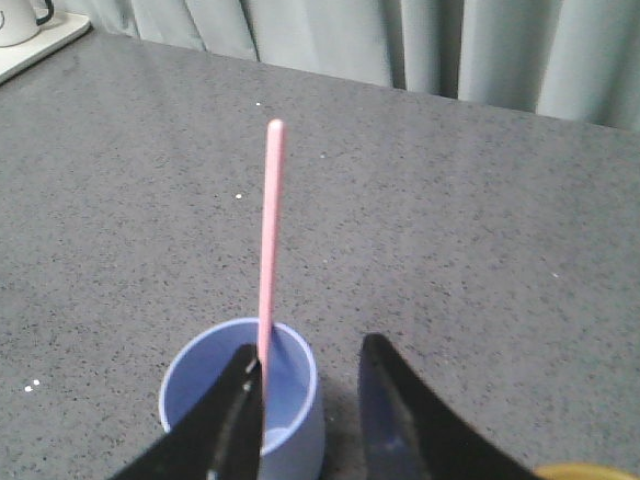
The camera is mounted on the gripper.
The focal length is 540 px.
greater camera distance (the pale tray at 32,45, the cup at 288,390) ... The pale tray.
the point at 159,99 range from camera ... 68.3 centimeters.
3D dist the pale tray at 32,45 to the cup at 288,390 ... 77.6 centimeters.
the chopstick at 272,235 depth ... 26.7 centimeters.
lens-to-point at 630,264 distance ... 40.8 centimeters.
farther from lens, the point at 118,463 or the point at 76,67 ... The point at 76,67.
